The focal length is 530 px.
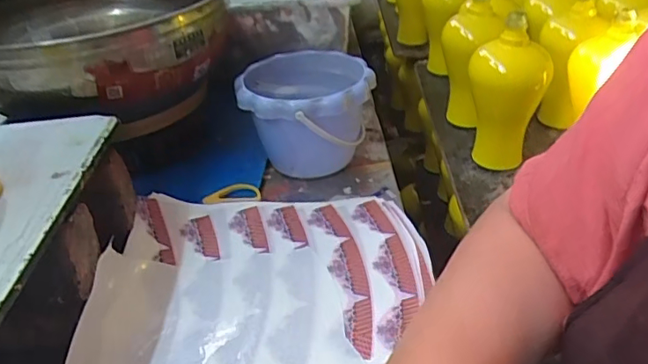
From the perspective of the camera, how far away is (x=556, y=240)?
0.304m

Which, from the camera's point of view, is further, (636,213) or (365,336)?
(365,336)

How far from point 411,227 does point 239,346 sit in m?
0.217

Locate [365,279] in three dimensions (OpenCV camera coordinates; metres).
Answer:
(0.039, 0.090, 0.490)

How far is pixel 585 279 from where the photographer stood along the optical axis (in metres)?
0.290

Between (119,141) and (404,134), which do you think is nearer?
(119,141)

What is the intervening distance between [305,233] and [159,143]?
0.721 feet

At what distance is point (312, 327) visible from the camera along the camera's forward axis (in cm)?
44.1

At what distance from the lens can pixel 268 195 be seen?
0.607 metres

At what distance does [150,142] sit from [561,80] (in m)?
0.591

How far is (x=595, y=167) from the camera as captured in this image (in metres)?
0.265

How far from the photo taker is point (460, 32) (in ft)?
2.638

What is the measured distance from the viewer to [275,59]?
2.241 feet

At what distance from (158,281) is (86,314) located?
3.33 inches

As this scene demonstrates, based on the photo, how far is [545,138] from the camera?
2.785 ft

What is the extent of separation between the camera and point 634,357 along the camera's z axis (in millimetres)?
202

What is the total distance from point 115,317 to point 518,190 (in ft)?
1.039

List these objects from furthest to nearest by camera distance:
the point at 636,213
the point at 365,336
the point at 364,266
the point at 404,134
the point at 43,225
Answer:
the point at 404,134 > the point at 364,266 > the point at 365,336 > the point at 43,225 > the point at 636,213

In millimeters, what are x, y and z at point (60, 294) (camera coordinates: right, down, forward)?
(-204, 87, 411)

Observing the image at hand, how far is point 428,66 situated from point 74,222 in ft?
2.876

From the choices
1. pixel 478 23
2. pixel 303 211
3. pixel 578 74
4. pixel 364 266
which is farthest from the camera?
pixel 478 23

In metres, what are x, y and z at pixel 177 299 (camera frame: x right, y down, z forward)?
(-0.133, 0.106, 0.482)

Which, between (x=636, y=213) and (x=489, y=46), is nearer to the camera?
(x=636, y=213)
